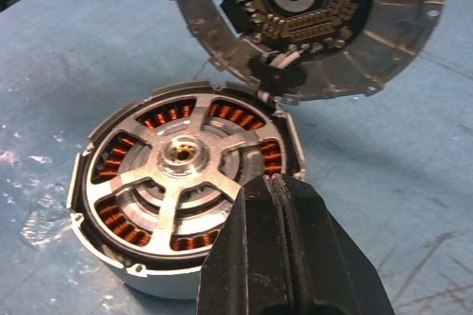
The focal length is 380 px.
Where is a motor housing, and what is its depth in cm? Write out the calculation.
Pixel: (186, 194)
Endpoints: (102, 260), (251, 93)
Apparent size = sqrt((251 - 102)**2 + (260 - 93)**2) = 224 px
True size ~ 8.8 cm
Distance = focal length * true size / apparent size = 380 * 8.8 / 224 = 14.9 cm
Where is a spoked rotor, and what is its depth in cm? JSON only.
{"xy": [178, 161], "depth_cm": 14.6}
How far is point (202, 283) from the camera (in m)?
0.07
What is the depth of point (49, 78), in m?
0.27
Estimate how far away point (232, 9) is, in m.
0.14
